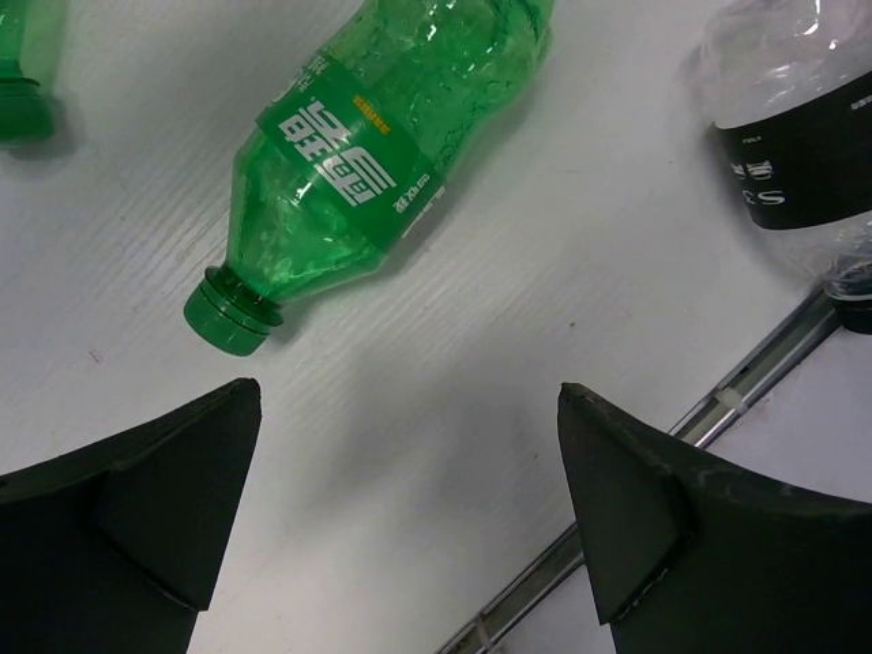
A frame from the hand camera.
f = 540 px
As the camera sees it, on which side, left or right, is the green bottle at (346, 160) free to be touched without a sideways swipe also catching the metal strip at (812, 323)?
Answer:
Left
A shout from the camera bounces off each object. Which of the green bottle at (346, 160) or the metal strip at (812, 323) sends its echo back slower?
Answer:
The metal strip
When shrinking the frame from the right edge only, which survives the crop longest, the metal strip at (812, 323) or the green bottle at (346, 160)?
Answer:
The green bottle
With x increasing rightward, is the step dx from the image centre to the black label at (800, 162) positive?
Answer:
Yes
